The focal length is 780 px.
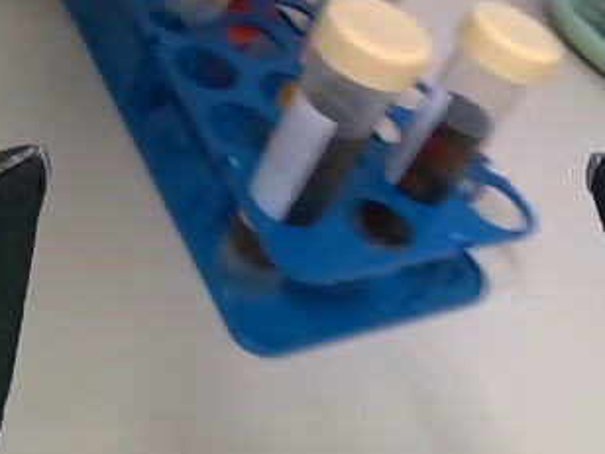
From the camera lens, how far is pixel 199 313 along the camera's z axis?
279 millimetres

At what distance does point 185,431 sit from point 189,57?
0.15 m

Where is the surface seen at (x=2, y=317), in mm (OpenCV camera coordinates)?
(-32, 10, 83)

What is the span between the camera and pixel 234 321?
279 mm

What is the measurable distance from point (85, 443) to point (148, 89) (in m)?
0.15

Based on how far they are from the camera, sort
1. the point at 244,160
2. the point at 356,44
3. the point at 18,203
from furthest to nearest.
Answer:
the point at 244,160 > the point at 356,44 > the point at 18,203

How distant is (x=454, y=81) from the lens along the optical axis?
286mm

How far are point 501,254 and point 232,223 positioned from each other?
148mm

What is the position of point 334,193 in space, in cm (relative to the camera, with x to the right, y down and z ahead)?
(1.1, -1.2, 27.1)

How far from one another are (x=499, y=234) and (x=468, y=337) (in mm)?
44

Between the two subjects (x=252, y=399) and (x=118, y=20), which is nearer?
(x=252, y=399)

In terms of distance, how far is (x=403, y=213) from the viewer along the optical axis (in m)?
0.30

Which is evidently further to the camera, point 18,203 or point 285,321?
point 285,321

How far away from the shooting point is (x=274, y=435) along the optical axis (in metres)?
0.26

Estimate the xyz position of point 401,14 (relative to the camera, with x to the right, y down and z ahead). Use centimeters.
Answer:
(3.1, -6.7, 24.1)

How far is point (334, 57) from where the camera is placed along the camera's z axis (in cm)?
23.2

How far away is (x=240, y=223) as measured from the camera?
0.29 meters

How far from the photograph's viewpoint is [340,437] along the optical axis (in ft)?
0.88

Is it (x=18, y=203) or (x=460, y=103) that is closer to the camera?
(x=18, y=203)

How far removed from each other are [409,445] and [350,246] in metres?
0.07

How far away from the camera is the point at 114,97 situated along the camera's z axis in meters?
0.34

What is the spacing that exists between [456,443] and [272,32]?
0.625ft

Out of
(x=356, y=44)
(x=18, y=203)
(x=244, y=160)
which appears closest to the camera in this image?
(x=18, y=203)
